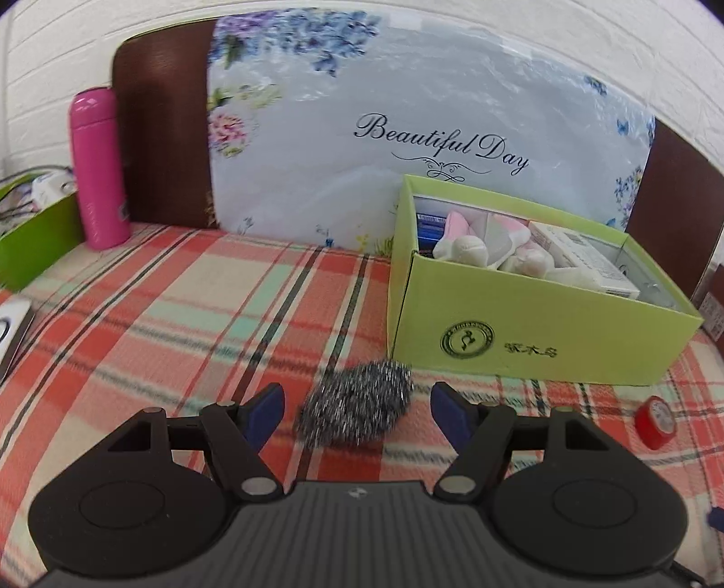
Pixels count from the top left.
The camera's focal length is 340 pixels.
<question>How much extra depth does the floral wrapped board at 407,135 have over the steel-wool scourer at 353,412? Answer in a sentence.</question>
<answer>That's about 13.1 centimeters.</answer>
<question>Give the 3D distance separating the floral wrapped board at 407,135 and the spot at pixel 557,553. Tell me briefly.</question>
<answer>Around 32.6 centimeters, point to point.</answer>
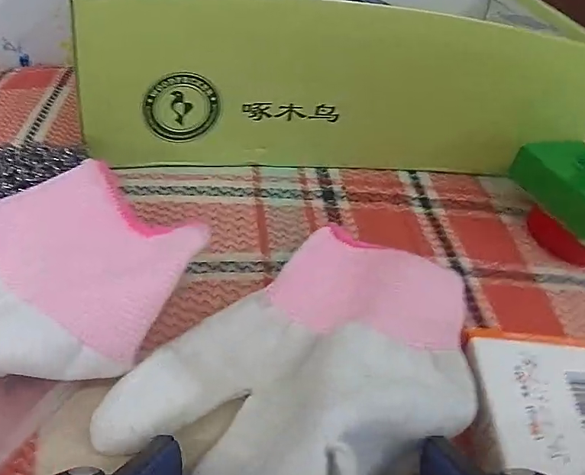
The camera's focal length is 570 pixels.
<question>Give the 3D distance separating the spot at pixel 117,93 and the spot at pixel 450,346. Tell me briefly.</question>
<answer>Around 17.6 centimeters, point to point.</answer>
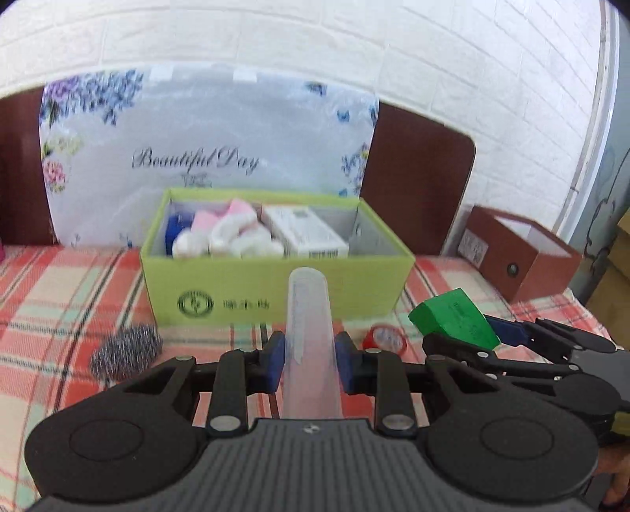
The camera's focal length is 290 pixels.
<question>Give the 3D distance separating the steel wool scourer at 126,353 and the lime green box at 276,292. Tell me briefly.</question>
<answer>Around 15.3 centimeters, point to point.</answer>
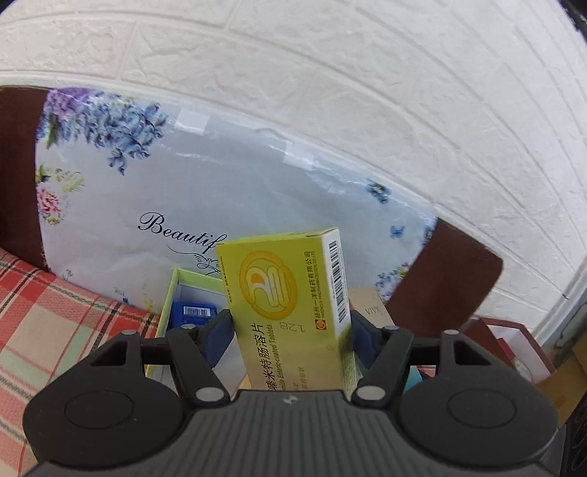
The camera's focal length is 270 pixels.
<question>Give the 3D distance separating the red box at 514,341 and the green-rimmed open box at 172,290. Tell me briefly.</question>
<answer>Around 81.4 centimeters, point to point.</answer>
